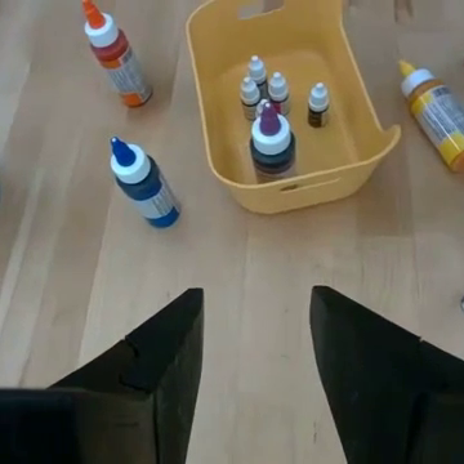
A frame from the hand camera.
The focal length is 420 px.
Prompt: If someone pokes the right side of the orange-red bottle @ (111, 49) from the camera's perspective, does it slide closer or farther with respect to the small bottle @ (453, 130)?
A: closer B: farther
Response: B: farther

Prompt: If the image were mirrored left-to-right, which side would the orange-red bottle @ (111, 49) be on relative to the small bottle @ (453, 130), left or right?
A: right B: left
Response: A: right

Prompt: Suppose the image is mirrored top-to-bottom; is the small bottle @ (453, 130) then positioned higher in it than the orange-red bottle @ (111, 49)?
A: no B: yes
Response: B: yes

